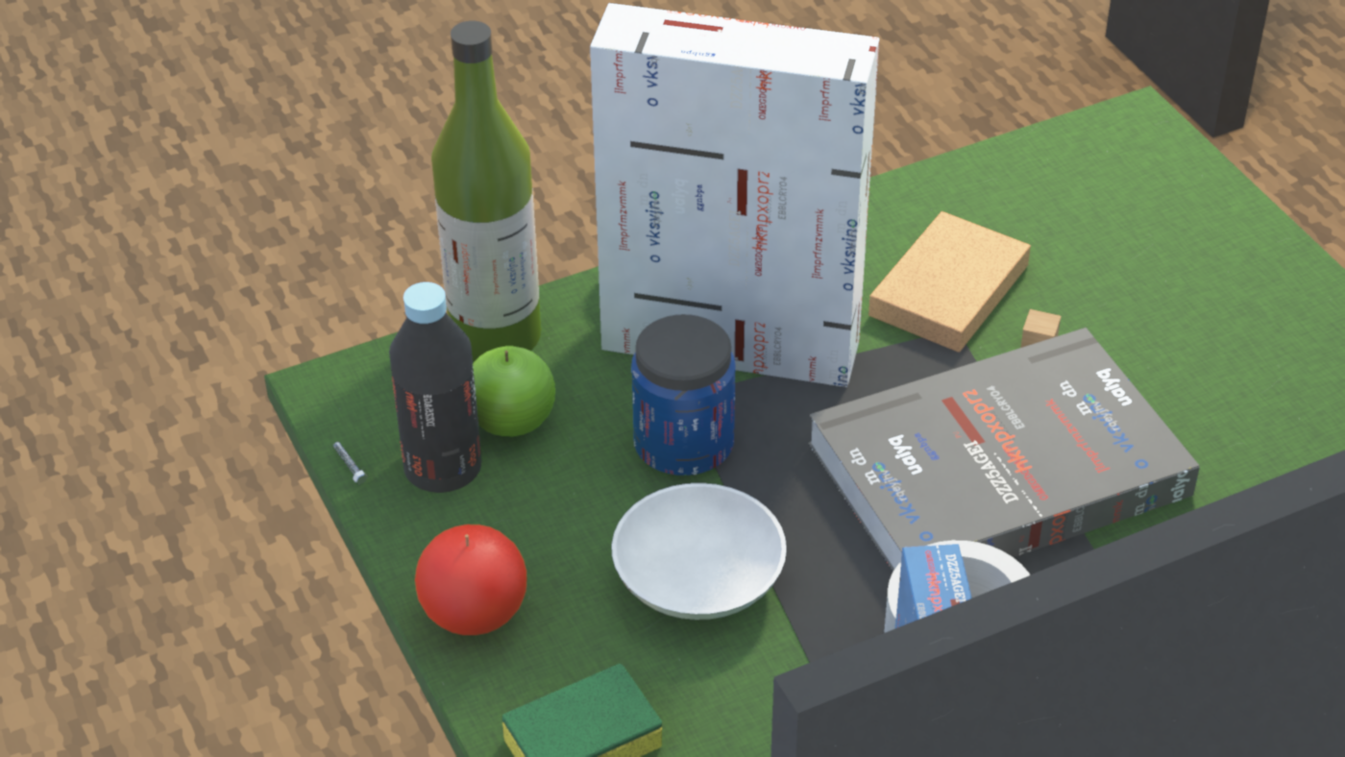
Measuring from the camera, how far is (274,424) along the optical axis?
3.067 metres

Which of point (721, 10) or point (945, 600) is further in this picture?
point (721, 10)

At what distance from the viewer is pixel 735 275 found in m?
1.820

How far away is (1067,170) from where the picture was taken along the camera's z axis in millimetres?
2074

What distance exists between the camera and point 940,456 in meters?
1.775

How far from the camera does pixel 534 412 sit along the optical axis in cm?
180.6

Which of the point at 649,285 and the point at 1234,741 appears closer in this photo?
the point at 1234,741

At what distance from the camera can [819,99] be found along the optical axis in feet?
5.525

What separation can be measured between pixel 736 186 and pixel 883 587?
31.9cm

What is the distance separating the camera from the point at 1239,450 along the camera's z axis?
1825mm

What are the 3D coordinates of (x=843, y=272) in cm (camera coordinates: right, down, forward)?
(13.2, -8.1, 179.2)

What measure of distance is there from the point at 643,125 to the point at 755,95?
9.4 centimetres

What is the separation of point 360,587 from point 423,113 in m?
0.944

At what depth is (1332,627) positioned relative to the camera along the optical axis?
105.9 centimetres

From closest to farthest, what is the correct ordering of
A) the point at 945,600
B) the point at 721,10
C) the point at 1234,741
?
the point at 1234,741 → the point at 945,600 → the point at 721,10

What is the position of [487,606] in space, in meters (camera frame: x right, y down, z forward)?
(-0.131, 0.161, 1.652)

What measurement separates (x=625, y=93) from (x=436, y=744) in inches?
46.53
